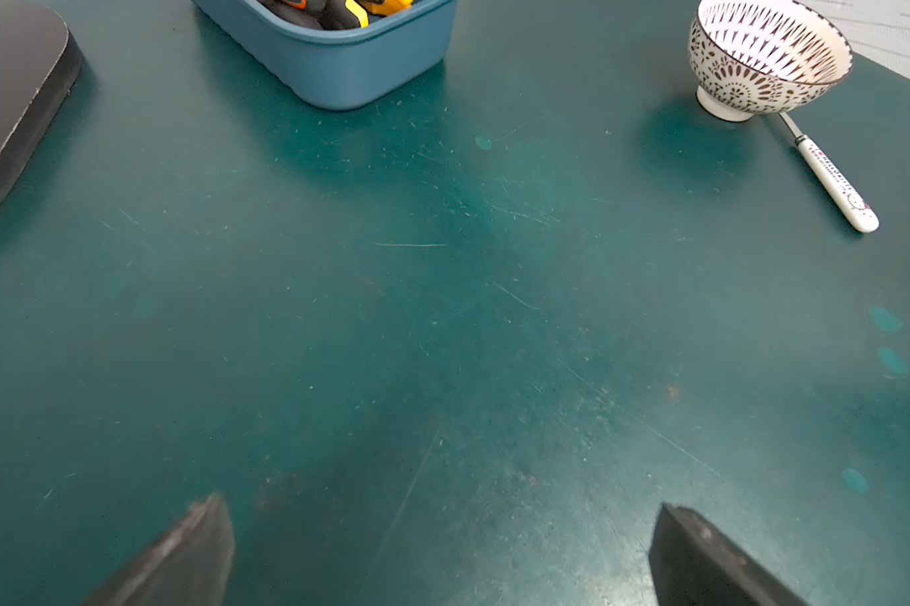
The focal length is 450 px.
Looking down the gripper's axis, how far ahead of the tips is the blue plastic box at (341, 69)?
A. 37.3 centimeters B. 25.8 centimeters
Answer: B
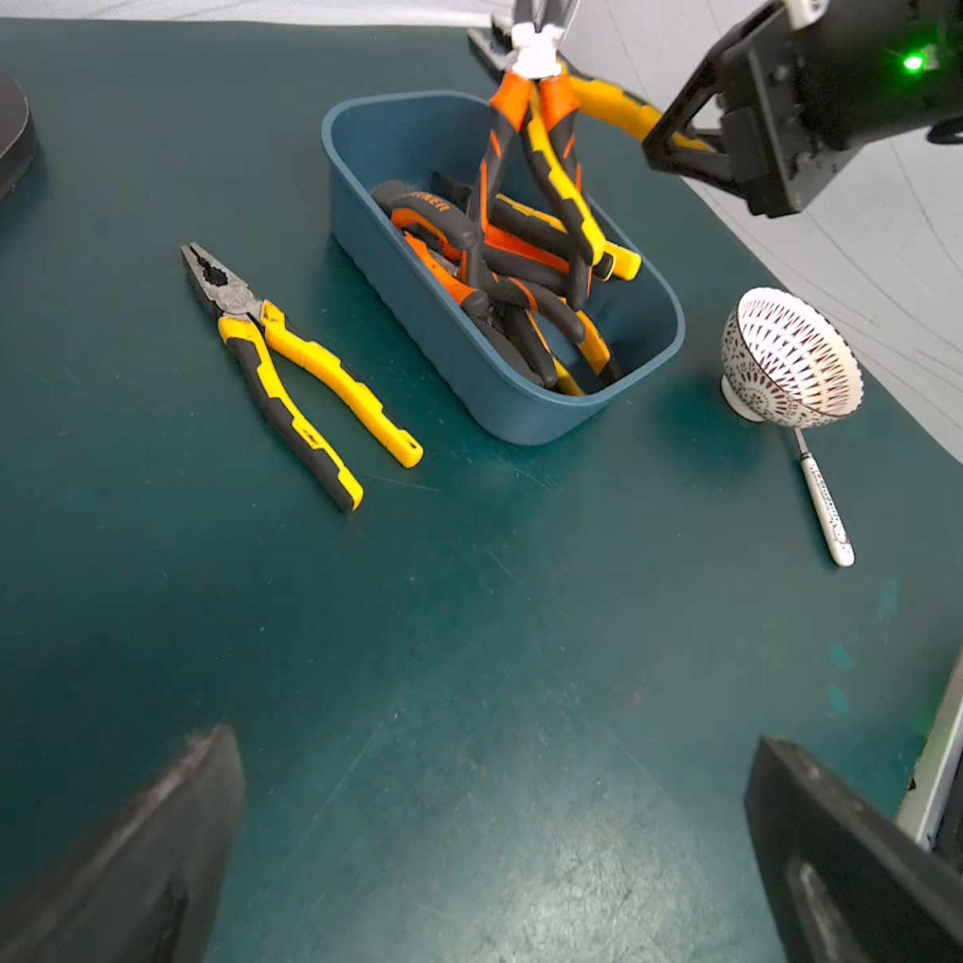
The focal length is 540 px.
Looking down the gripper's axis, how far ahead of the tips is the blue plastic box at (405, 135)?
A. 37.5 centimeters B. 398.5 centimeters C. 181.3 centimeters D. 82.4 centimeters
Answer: A
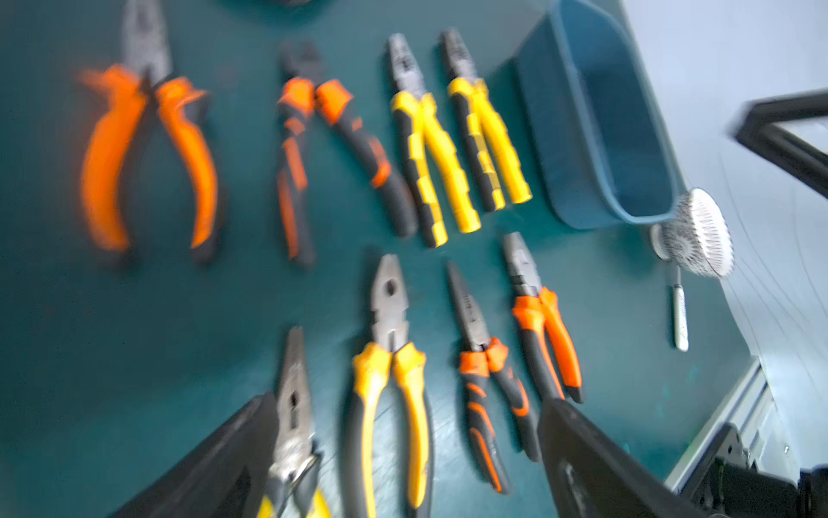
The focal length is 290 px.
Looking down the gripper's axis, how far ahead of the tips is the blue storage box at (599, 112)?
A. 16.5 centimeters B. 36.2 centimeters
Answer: B
